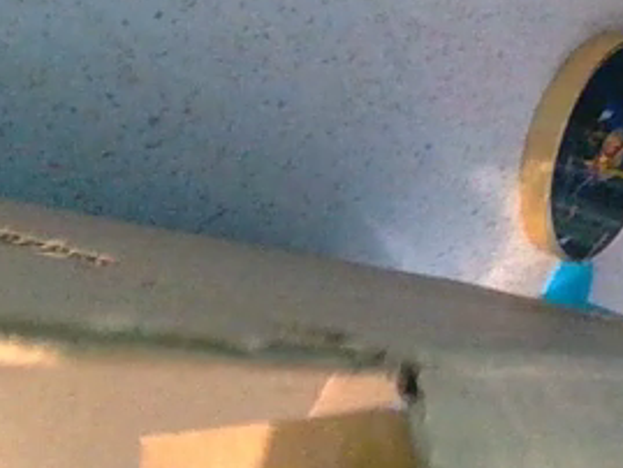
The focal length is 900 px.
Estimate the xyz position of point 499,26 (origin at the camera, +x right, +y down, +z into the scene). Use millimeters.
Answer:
(101, -111, 473)

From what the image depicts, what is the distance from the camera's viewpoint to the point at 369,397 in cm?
9.2

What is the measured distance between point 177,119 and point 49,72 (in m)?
0.056

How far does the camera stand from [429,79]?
0.447 meters

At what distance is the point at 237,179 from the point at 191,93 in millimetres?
47

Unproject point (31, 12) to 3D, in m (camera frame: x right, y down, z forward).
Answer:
(-0.088, -0.071, 0.295)

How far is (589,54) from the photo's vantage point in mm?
532

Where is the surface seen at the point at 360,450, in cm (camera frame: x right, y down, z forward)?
(0.5, 2.2, 9.2)

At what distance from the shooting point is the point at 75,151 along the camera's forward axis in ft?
1.062

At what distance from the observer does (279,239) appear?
412 millimetres

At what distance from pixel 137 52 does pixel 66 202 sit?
0.193ft

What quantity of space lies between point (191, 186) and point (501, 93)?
8.33 inches

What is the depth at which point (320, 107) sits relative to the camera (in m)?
0.401

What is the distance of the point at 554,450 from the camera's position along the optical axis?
11.0 cm

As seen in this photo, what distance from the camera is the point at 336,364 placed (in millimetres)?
96

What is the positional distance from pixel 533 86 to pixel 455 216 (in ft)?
0.301

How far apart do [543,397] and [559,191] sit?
45.3 cm

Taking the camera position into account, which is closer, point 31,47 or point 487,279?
point 31,47

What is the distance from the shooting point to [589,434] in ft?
0.390
